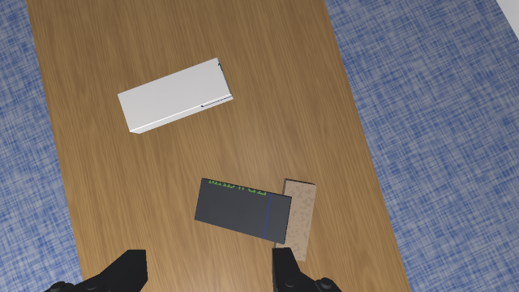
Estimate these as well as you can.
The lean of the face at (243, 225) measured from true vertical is 76 deg.
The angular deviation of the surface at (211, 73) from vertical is 90 deg.
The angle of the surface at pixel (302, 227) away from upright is 90 deg.
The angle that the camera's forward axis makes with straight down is 4 deg.
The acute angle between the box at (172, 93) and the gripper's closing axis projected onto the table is 20 deg.
